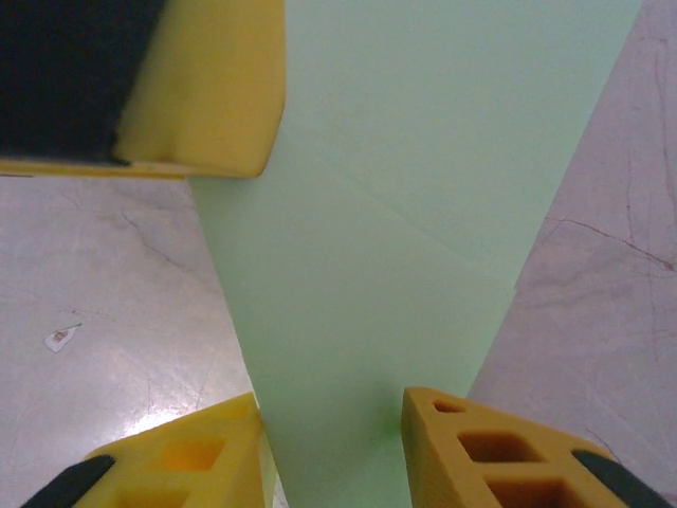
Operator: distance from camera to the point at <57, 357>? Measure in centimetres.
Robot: 11.4
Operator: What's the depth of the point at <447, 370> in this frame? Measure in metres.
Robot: 0.101
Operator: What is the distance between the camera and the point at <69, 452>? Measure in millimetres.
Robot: 111
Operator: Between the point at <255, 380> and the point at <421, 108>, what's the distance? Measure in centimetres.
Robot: 7.8
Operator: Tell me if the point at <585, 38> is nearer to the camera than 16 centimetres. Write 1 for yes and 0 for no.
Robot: 1
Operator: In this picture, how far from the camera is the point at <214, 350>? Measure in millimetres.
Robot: 110
